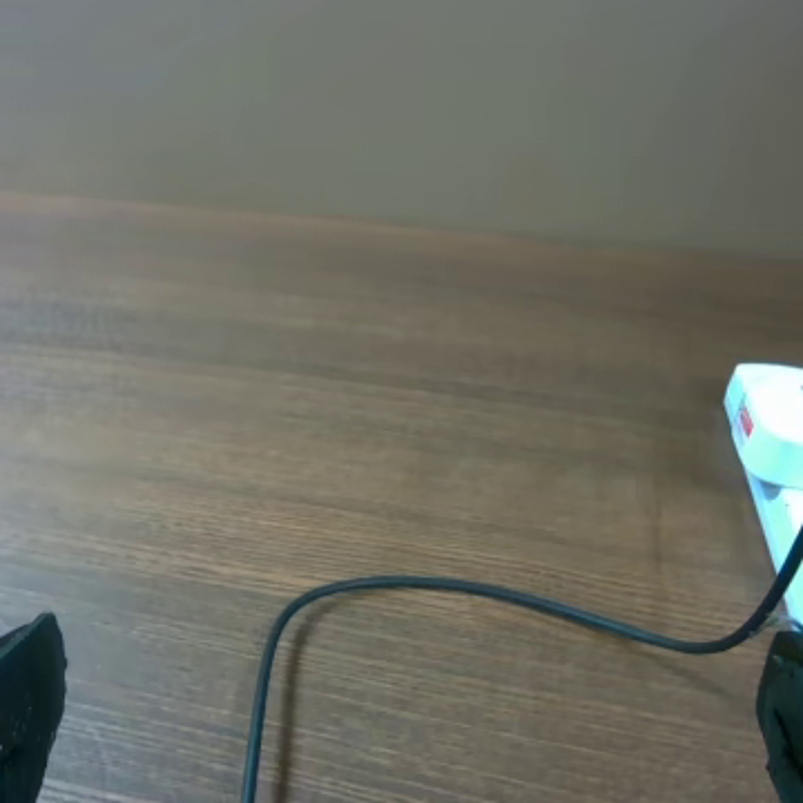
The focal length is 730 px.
Prompt: To move the white adapter near [790, 404] to the centre of the picture, should it be slid left or right?
Response: Left

Prompt: Suppose the white adapter near [790, 404] gets bumped leftward in the photo. Does that move it toward the centre?
Response: Yes

